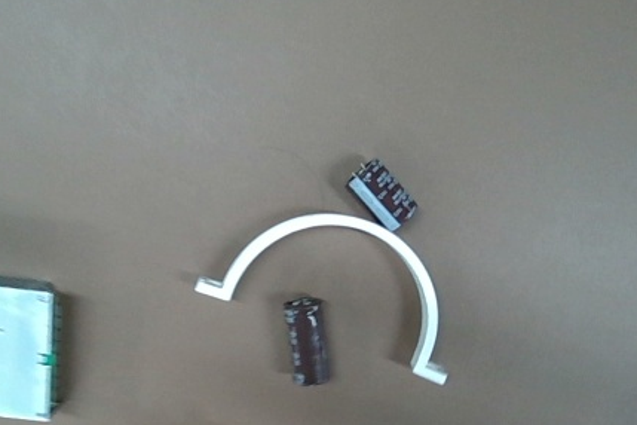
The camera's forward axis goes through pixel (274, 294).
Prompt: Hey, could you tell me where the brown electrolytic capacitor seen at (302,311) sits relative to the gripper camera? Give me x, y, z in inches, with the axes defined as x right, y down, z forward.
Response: (0.8, 0.5, 16.6)

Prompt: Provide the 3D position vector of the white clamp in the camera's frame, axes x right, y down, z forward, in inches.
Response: (-1.6, -0.2, 16.3)

